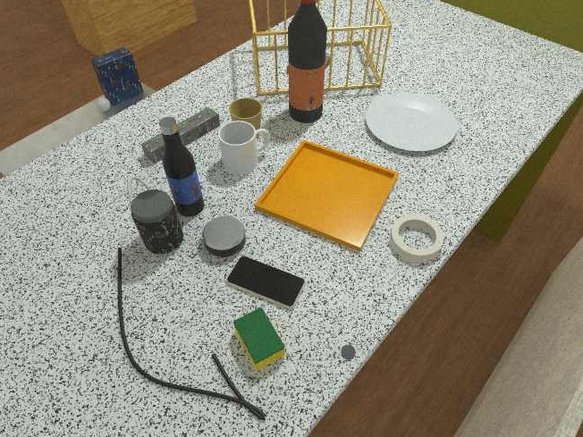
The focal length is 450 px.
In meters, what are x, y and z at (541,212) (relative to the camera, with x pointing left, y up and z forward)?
(-1.219, 0.031, 2.186)

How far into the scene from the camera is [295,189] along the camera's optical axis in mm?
1018

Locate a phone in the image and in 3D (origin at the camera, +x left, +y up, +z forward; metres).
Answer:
[266,281], at (0.046, -0.120, 0.863)

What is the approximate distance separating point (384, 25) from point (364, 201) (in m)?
0.466

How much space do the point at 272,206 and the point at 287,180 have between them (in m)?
0.086

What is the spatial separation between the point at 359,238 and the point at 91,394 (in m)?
0.558

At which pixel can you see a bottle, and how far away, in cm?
[181, 171], 87.0 cm

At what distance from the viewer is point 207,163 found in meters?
1.076

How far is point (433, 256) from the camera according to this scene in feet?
2.946

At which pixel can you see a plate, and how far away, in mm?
(411, 121), 1162 mm

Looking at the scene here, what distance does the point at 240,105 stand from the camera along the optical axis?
1108 millimetres

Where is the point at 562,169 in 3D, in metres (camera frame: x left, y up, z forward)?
(-1.436, 0.261, 2.368)

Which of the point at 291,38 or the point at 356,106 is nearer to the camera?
the point at 291,38

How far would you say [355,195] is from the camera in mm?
1007

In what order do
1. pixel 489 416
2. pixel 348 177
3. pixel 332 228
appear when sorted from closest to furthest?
1. pixel 332 228
2. pixel 348 177
3. pixel 489 416

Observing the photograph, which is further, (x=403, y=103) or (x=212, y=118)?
(x=403, y=103)

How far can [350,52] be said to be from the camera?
1.168 metres

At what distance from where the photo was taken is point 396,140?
1108 mm

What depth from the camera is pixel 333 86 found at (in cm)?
124.9

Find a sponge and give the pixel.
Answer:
(259, 338)

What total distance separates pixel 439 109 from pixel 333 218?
1.530ft
